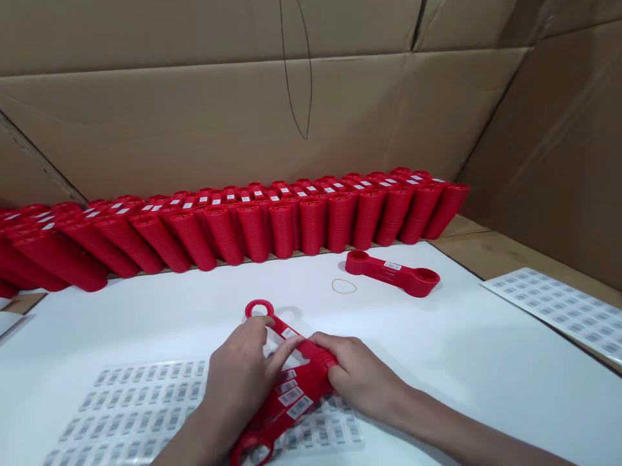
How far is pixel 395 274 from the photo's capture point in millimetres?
391

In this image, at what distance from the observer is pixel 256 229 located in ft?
1.31

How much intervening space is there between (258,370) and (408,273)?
28.2 cm

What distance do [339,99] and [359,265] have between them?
0.44 metres

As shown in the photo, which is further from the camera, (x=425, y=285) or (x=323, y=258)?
(x=323, y=258)

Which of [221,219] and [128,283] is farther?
[128,283]

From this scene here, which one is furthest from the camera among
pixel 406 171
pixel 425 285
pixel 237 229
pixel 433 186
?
pixel 406 171

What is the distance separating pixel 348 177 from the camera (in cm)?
51.3

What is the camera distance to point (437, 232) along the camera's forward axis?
527 millimetres

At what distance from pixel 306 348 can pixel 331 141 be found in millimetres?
513

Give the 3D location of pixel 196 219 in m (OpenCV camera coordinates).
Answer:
(-0.208, -0.032, 0.359)

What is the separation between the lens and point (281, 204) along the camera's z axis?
0.40 m

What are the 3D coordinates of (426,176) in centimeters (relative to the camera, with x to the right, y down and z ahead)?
(26.2, -17.3, 51.1)

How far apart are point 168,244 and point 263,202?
22.0cm

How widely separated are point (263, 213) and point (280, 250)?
0.12 m

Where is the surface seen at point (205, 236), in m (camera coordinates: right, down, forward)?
(-0.208, 0.010, 0.389)

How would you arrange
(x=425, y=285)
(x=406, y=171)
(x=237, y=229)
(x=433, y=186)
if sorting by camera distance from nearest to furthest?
(x=425, y=285) < (x=237, y=229) < (x=433, y=186) < (x=406, y=171)

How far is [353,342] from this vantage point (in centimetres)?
24.0

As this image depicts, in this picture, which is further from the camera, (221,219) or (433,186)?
(433,186)

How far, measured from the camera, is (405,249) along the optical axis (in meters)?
0.52

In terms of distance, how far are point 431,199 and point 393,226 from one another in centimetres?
9.9

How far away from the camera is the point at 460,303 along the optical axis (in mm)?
374

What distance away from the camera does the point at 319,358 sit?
23.7 cm
